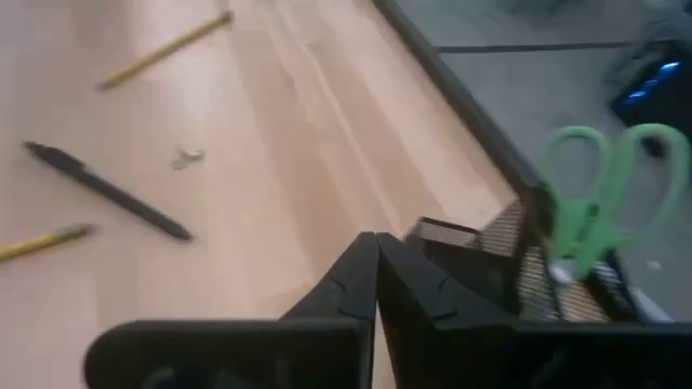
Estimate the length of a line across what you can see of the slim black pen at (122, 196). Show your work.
Actual size ~ 14.6 cm
Edges: (28, 142), (192, 236)
Apparent size = sqrt((192 - 28)**2 + (236 - 142)**2) = 189 px
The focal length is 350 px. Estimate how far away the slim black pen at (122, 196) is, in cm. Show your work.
Depth = focal length * actual size / apparent size = 350 * 14.6 / 189 = 27.0 cm
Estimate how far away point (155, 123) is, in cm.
30.8
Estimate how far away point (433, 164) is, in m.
0.370
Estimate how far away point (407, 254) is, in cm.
8.4
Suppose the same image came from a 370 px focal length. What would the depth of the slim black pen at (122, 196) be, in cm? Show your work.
Depth = focal length * actual size / apparent size = 370 * 14.6 / 189 = 28.6 cm
